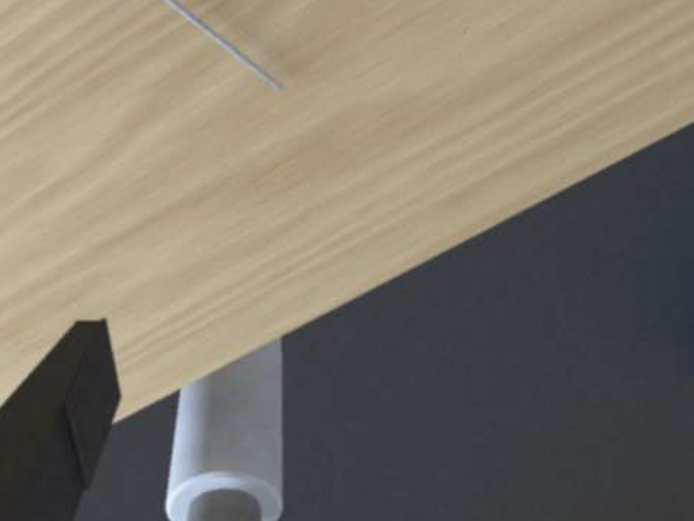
### how far sideways is point (26, 128) from the tool tip
Give it in cm.
19.2 cm left

### if the hand moves 10 cm straight ahead, does it still fall short of point (26, 128)
Yes or no?
yes

